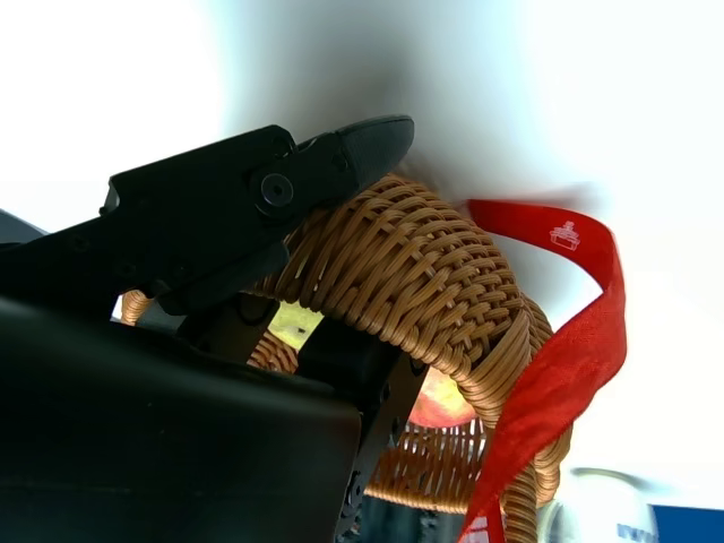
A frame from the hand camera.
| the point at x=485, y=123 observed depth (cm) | 17.2 |
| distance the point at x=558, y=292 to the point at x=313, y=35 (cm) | 18.6 |
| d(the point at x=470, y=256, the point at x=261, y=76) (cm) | 11.4 |
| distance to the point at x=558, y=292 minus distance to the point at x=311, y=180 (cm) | 17.0 |
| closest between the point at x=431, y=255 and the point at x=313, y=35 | point at x=431, y=255 |
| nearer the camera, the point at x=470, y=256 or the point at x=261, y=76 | point at x=470, y=256 |
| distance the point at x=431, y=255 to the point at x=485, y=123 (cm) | 8.0 |
